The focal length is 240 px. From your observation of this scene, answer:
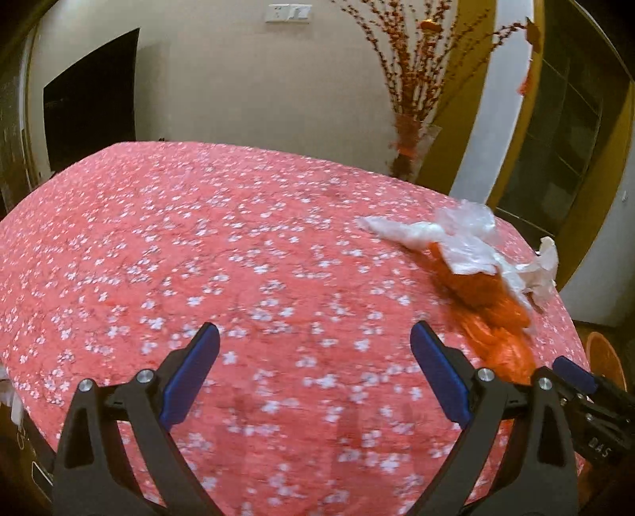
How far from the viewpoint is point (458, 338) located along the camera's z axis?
18.6cm

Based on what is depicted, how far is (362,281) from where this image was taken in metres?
0.225

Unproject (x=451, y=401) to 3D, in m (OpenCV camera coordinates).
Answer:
(0.047, 0.050, 0.065)

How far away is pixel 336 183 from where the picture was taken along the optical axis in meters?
0.395

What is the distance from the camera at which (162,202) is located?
279 millimetres

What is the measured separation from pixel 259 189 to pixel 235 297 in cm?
20.0

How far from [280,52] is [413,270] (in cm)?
90.4

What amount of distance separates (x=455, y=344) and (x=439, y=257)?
0.085 m

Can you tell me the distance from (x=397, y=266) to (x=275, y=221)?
0.147m

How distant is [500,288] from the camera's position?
7.13 inches

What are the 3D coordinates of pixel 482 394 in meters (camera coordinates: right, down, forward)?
(0.053, 0.043, 0.055)

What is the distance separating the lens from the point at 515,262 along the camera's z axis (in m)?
0.314

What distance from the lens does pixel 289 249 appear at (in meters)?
0.244

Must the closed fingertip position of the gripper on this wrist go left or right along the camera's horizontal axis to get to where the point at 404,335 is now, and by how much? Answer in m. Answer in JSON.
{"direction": "right", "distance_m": 0.072}

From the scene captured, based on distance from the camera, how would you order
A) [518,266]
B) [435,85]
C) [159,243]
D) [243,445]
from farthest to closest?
1. [435,85]
2. [518,266]
3. [159,243]
4. [243,445]

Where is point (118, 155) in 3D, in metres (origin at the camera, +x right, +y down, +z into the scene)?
(-0.508, -0.268, 0.429)

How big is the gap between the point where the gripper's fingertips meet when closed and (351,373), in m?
0.055

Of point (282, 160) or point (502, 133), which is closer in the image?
point (282, 160)

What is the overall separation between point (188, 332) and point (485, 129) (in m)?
1.078

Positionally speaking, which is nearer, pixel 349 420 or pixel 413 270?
pixel 349 420

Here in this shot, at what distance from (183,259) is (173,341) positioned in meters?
0.089

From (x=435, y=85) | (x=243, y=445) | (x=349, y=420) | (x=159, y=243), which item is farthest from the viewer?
(x=435, y=85)

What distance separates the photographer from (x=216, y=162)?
0.407 metres

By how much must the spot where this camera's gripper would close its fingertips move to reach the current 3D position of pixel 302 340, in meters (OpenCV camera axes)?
(-0.009, 0.023, 0.038)

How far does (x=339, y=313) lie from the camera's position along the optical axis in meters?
0.193

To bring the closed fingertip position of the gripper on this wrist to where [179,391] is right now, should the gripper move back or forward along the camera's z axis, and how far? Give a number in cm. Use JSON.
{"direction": "back", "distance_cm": 6.5}
